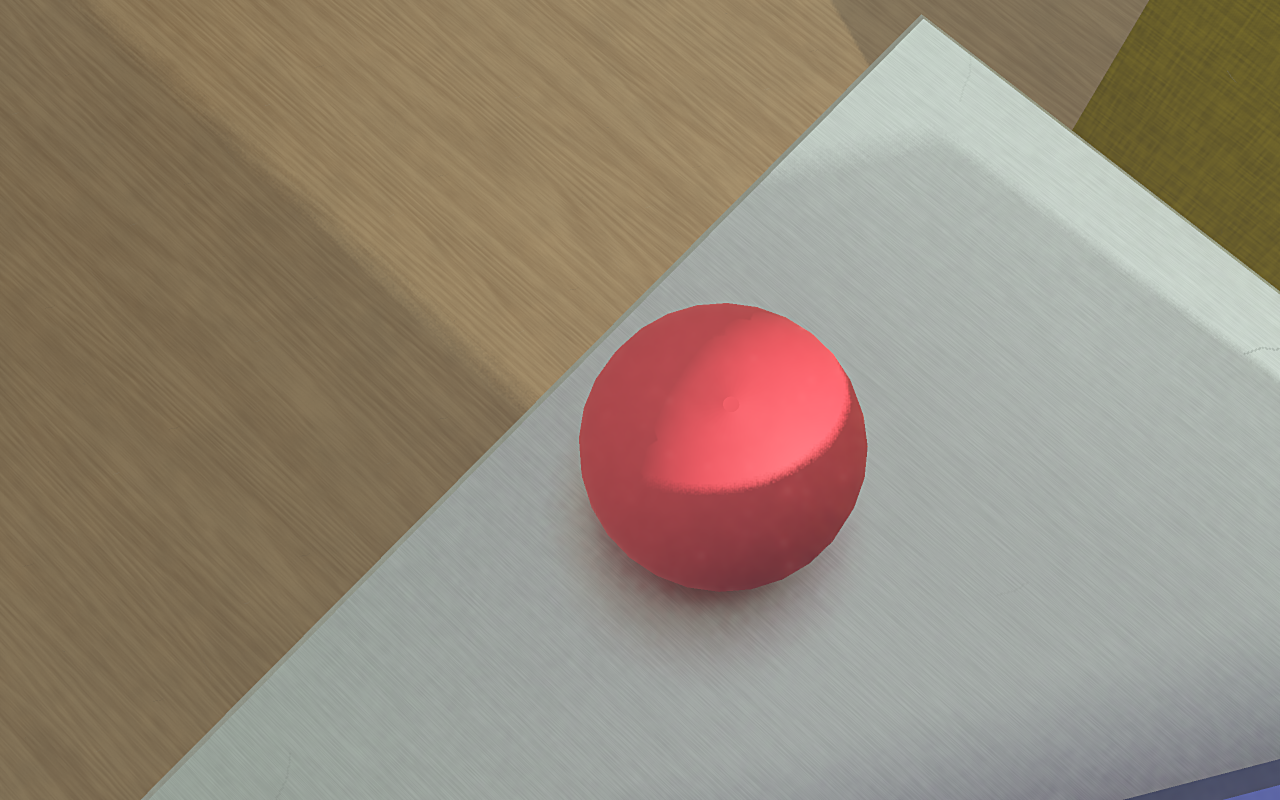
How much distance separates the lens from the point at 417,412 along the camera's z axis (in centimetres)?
125.9

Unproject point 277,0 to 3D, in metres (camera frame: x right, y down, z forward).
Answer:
(-0.335, -0.369, 1.377)

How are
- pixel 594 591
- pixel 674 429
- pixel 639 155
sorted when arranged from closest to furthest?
1. pixel 674 429
2. pixel 594 591
3. pixel 639 155

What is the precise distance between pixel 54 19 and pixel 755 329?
1219mm

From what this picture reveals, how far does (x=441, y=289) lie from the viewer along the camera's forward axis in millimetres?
1292

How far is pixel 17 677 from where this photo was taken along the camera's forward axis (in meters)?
1.191

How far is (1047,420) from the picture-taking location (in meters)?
0.401

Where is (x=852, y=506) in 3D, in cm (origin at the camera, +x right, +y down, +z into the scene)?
(5.0, 2.5, 35.2)

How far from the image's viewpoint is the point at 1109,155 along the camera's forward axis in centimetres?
104.3

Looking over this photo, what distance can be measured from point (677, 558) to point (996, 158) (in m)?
0.163

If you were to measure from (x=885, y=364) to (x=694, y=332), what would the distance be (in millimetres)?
84

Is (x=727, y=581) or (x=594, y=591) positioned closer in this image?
(x=727, y=581)

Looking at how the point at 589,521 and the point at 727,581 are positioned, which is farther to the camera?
the point at 589,521

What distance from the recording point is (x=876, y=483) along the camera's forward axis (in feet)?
1.299

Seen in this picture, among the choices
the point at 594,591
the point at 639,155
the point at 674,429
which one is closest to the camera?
the point at 674,429

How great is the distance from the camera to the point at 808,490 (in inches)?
13.14

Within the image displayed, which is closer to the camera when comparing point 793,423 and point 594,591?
point 793,423

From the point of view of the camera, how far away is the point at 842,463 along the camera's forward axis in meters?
0.340

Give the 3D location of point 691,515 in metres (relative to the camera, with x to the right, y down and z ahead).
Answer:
(0.011, 0.026, 0.332)

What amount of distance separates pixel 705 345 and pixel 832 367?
0.105ft

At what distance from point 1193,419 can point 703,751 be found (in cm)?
15.9

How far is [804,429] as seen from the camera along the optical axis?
1.090 feet
